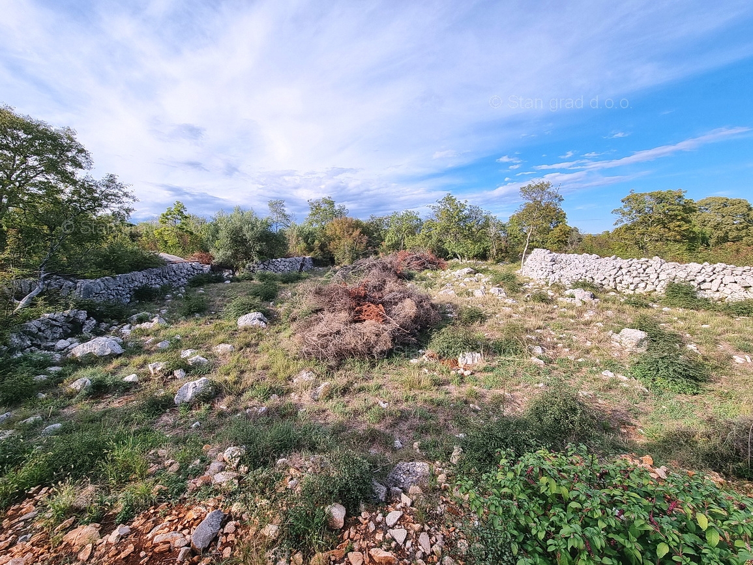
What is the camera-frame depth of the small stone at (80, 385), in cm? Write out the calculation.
Edges: (69, 389), (90, 378)
Physical size parallel to the image plane ≈ 37.7 cm
Apparent size = √((90 - 69)² + (389 - 378)²) = 24 px
Focal length ≈ 270 px
Depth = focal length × physical size / apparent size = 270 × 37.7 / 24 = 424.1 cm
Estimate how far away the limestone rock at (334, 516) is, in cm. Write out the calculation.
Edges: (336, 503), (336, 529)
Physical size parallel to the image plane ≈ 22.4 cm
Apparent size = 529 - 503 = 26 px
Depth = focal length × physical size / apparent size = 270 × 22.4 / 26 = 232.6 cm
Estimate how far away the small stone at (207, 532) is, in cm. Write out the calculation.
Edges: (221, 510), (193, 547)
Physical size parallel to the image plane ≈ 36.9 cm
Apparent size = √((221 - 193)² + (547 - 510)²) = 46 px
Depth = focal length × physical size / apparent size = 270 × 36.9 / 46 = 216.6 cm
